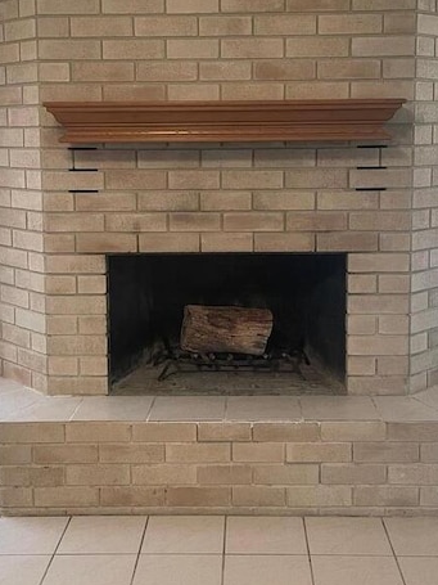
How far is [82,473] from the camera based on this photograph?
3103 millimetres

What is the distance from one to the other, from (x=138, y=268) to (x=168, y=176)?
59 centimetres

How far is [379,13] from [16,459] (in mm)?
2279

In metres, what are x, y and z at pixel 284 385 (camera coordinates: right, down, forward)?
(0.29, 0.40, 3.44)

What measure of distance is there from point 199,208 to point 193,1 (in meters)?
0.84

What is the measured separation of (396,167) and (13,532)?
6.77ft

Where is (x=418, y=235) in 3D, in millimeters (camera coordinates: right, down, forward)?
(834, -238, 3221)

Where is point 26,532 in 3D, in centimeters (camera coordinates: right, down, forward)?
(-72, 90, 301)

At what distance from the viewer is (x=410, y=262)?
3.21 m

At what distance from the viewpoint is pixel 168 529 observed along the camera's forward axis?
301 centimetres

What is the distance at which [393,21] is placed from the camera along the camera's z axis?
3.04 metres

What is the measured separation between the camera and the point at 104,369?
3.35 metres

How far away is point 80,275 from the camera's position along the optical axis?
10.8 feet

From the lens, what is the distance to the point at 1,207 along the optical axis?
350 centimetres

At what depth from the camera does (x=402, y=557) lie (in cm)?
280

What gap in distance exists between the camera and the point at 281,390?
3387mm

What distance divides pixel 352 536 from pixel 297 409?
52 centimetres

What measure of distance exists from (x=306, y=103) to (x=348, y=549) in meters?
1.63
